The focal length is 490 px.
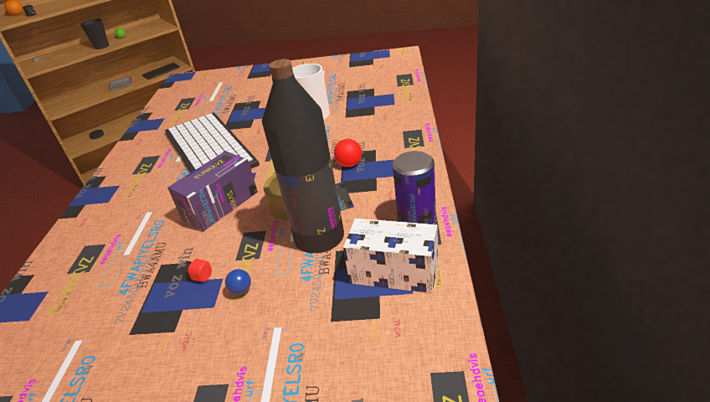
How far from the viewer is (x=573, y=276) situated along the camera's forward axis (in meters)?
0.81

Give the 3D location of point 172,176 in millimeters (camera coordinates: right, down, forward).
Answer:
(-395, -53, 1067)

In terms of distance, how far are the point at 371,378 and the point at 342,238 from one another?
0.27m

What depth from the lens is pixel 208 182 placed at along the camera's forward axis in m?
0.88

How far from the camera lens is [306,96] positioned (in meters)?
0.69

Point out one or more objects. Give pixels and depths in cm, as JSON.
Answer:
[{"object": "ball", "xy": [347, 152], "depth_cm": 97.1}, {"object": "box", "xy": [392, 255], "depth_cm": 69.1}, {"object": "bottle", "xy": [302, 162], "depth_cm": 70.8}]

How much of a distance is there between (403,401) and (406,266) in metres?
0.18

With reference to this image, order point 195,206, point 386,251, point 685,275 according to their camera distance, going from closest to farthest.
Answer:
point 685,275
point 386,251
point 195,206

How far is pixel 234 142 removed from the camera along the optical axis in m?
1.12

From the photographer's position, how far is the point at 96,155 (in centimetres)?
240.6

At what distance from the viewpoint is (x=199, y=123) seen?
3.982 feet

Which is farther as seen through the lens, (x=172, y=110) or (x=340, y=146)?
(x=172, y=110)

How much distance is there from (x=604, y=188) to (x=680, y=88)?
0.698ft

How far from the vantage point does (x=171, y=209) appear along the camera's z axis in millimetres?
968

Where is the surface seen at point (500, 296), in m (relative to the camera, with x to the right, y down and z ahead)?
(0.435, 0.287, 1.477)

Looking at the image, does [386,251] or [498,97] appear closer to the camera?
[386,251]

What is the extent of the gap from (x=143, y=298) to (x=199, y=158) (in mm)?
384

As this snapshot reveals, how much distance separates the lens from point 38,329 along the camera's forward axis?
76.0 cm
